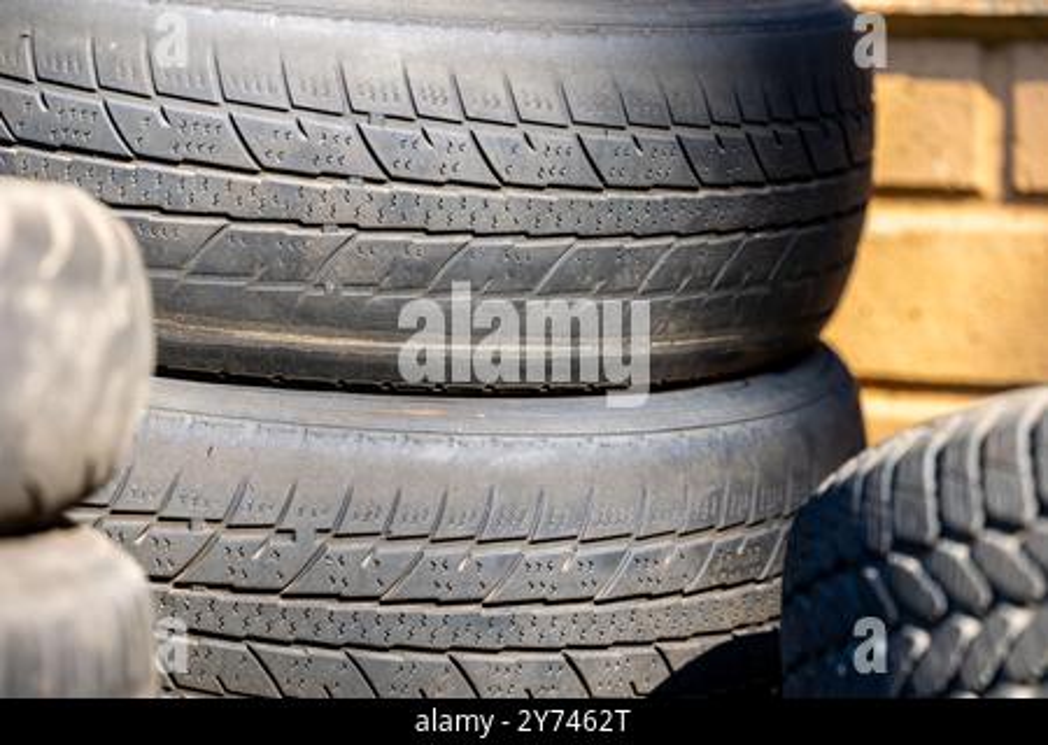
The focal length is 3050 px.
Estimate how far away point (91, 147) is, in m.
2.113
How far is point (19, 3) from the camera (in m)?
2.140
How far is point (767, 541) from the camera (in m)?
2.232
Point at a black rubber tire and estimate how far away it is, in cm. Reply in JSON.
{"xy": [473, 534], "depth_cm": 212.8}
